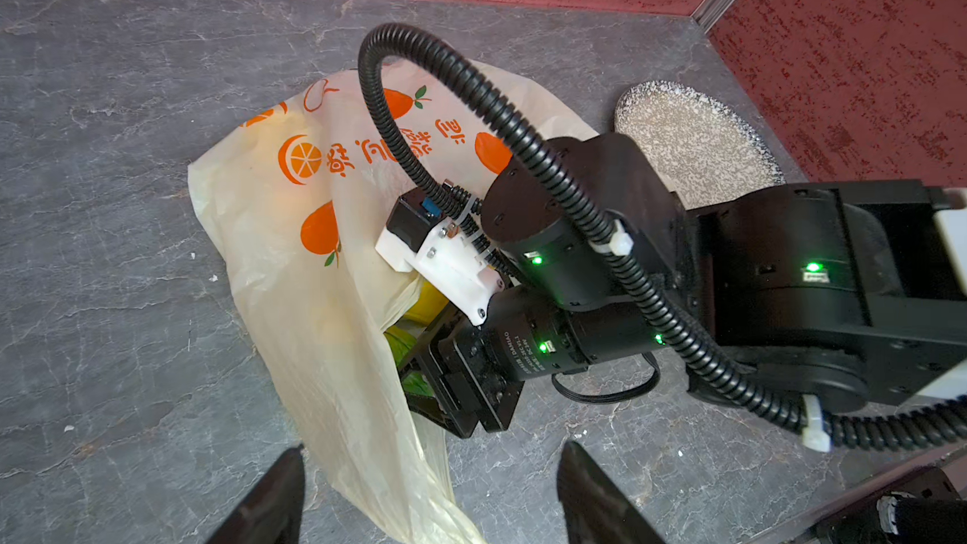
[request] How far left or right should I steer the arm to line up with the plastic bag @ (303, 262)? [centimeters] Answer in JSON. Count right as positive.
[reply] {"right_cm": -8.8}
